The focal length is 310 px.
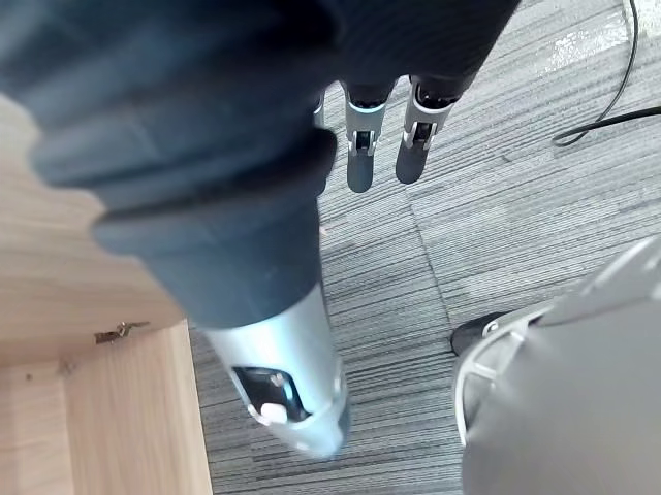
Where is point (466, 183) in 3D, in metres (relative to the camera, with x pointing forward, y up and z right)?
(0.573, 0.140, 0.266)

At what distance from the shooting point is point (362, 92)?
0.406 ft

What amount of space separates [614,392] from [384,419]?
496 millimetres

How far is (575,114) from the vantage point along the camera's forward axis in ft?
1.707

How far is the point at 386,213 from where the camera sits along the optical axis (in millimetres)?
621

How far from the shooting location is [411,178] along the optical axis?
0.627 feet

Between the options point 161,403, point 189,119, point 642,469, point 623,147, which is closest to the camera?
point 189,119

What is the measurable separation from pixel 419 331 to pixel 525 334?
418 mm

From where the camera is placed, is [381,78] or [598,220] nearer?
[381,78]

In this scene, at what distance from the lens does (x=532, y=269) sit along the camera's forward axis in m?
0.519

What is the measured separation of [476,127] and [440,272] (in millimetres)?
278

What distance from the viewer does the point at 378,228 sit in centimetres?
62.4

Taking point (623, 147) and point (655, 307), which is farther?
point (623, 147)

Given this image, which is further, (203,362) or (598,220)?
(203,362)

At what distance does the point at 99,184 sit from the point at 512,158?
0.639 m

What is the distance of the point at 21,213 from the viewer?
276 millimetres

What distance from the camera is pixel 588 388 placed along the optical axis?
15.0cm

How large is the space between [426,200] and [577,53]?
35.0 cm

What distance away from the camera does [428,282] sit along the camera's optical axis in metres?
0.578

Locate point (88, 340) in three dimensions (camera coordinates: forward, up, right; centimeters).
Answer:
(61.4, -16.0, -45.8)

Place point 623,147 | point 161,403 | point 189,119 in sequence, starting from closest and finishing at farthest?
point 189,119
point 623,147
point 161,403

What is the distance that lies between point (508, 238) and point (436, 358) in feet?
0.800

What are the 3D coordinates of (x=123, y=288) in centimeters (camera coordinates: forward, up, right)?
(47.8, -4.4, -30.2)
